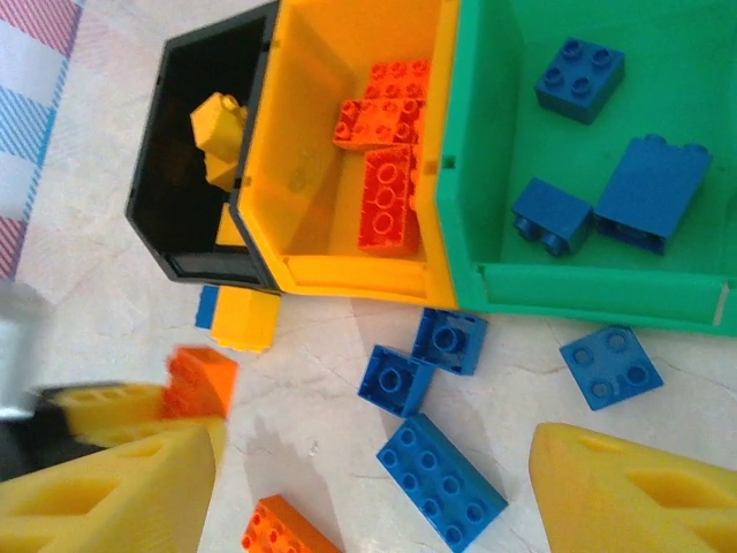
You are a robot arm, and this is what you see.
Aligning the TCP with the orange-yellow bin near (303, 184) requires a shift to the left.
The lateral correction needed for the blue lego near (584, 74) is to the right.
The arm's lateral step to align the jaws with the blue brick near (456, 500) is 0.045 meters right.
The remaining forward travel before the fingers are even with the blue brick near (456, 500) is 0.084 meters.
To bring the jaws onto the blue brick near (456, 500) vertically in the wrist view, the gripper should travel 0.126 meters down.
